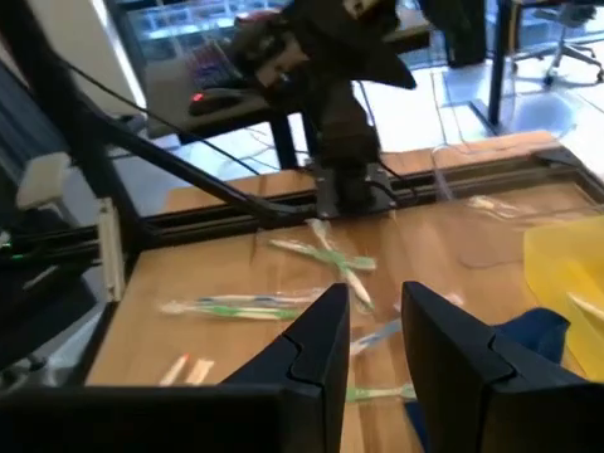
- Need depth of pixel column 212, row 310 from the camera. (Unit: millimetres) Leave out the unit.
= 546
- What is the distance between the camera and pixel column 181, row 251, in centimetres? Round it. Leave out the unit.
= 67
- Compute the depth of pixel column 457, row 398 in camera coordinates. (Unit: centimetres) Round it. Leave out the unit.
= 7
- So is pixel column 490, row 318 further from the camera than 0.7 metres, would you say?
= no
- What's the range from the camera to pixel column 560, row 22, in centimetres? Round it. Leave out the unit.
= 292
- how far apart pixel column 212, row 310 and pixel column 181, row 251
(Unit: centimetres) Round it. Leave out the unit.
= 16
